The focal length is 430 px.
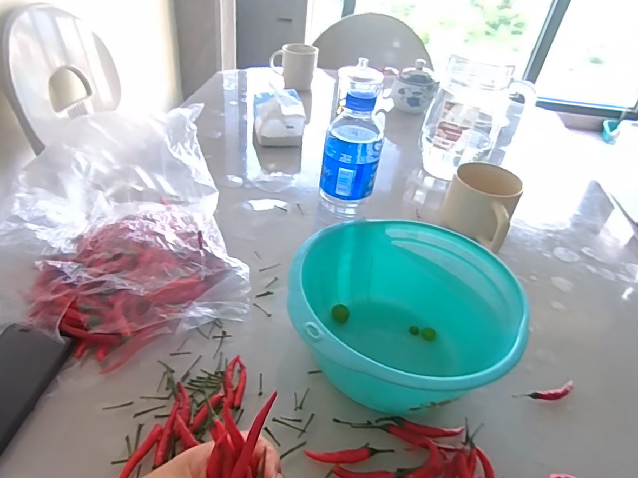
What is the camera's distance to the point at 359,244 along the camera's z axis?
0.499m

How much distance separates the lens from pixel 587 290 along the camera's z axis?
594 millimetres

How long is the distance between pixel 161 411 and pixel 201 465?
0.140m

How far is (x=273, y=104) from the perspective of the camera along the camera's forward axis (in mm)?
791

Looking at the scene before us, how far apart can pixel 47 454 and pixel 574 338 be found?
0.559 m

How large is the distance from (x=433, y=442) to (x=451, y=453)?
0.019m

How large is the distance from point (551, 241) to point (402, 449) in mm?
432

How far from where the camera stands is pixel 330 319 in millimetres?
494

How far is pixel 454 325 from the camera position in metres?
0.482

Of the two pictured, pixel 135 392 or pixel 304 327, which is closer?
pixel 304 327

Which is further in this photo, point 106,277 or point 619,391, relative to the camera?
point 619,391

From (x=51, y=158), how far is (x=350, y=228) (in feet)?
1.356

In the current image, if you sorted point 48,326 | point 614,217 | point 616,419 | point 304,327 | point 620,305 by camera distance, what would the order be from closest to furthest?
point 304,327 → point 48,326 → point 616,419 → point 620,305 → point 614,217

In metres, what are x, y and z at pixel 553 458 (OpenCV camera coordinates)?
(0.214, 0.202, 0.421)

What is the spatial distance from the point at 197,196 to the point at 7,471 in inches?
16.68

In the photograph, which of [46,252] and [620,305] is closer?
[46,252]

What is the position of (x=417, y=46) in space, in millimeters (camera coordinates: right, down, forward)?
(271, -538, 1240)

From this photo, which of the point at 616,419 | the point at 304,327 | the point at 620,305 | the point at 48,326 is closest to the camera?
the point at 304,327

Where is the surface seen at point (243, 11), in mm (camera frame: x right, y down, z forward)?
(-404, -1201, 2247)

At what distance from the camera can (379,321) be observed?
50.7cm

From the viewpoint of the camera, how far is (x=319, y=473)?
36.6 centimetres

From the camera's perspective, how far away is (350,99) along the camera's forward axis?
0.448m

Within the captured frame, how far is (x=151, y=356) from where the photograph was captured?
1.412ft
